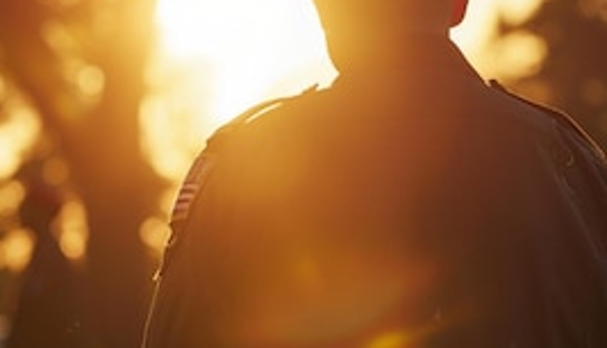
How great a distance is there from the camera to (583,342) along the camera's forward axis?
13.0ft

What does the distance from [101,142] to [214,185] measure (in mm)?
17139

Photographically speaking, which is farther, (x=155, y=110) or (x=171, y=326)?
(x=155, y=110)

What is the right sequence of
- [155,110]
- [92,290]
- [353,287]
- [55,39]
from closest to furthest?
[353,287], [92,290], [55,39], [155,110]

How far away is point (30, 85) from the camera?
2399 centimetres

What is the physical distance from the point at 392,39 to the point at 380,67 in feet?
0.12

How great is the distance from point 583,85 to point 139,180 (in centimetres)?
5561

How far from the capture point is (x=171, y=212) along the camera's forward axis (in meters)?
3.98

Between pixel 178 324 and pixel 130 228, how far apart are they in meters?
17.3

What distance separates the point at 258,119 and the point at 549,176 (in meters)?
0.38

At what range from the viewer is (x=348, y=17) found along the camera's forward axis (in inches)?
156

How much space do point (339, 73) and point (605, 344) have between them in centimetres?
50

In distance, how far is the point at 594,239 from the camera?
4008mm

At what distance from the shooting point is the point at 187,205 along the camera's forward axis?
3949mm

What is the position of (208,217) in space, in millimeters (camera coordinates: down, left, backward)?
(55, 121, -3908)

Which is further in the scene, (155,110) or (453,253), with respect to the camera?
(155,110)

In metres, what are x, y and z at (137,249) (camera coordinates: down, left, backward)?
(0.50, 1.11, -20.69)

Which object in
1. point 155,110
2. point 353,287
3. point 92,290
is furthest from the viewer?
point 155,110

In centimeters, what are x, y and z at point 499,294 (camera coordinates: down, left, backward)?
(15, -24, -388)

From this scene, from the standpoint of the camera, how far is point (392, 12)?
394cm

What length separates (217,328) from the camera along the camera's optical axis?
3.88 meters

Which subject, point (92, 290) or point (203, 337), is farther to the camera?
point (92, 290)

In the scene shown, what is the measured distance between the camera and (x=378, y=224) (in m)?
3.87
